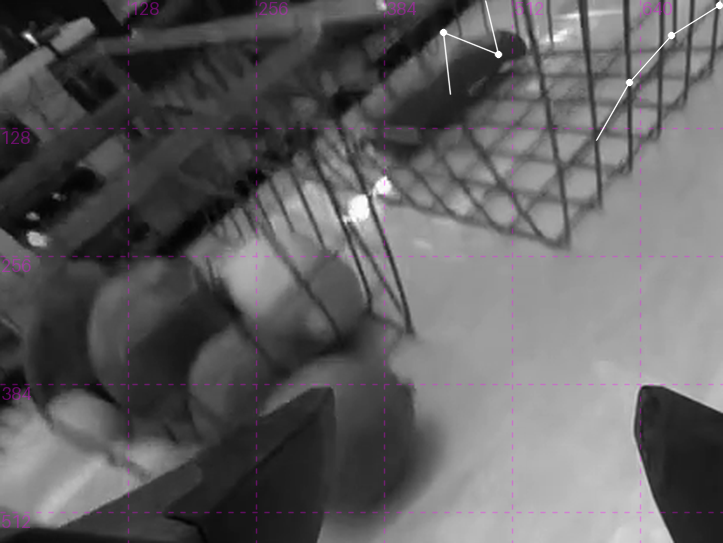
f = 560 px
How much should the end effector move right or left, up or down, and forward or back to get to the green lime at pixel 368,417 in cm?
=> left 3.1, then down 3.6, then forward 6.1
